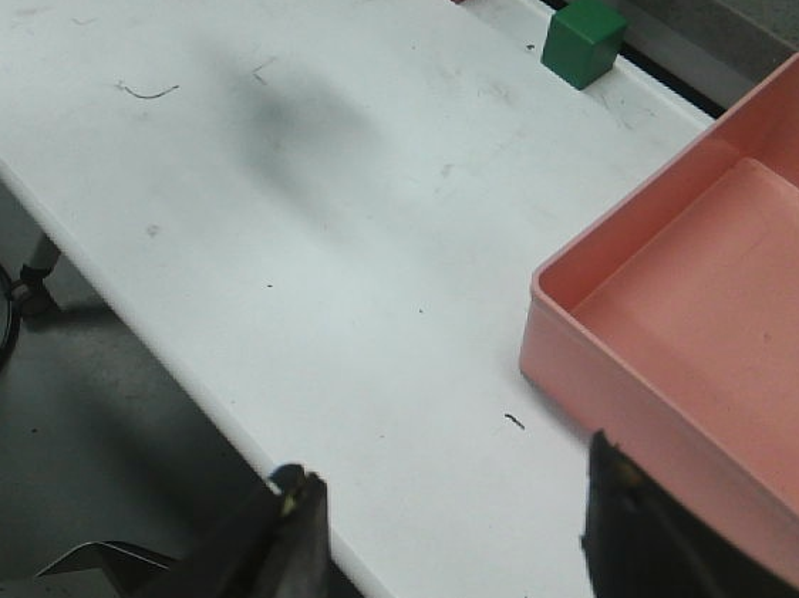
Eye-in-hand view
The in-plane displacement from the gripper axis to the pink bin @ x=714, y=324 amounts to 19.1 cm right and 11.0 cm down.
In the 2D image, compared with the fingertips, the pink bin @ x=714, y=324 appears higher.
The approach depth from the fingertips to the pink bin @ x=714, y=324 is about 37.4 cm.
